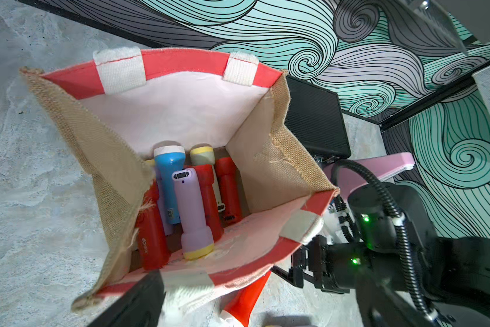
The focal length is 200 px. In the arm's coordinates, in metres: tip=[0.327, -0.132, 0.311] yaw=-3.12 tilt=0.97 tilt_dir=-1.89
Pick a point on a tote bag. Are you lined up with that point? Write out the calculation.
Tote bag: pixel (175, 113)
Going straight down, the gripper lands at: (211, 267)
Error right in the picture ≈ -0.052 m
Error up in the picture ≈ 0.184 m
Picture right, in the arm's axes = (cos(yaw), sin(yaw)) = (cos(-3.12), sin(-3.12)) = (-1.000, -0.022)
Picture up, in the arm's axes = (-sin(yaw), cos(yaw)) = (0.022, -1.000)
Move = error right × picture right + error up × picture up = -0.052 × (-1.000, -0.022) + 0.184 × (0.022, -1.000) = (0.056, -0.183) m
New position = tip + move = (0.327, -0.132) + (0.056, -0.183) = (0.383, -0.315) m
Distance to move = √(0.056² + (-0.183)²) = 0.191 m
Lined up (within 0.02 m)? 0.191 ≥ 0.02, so no
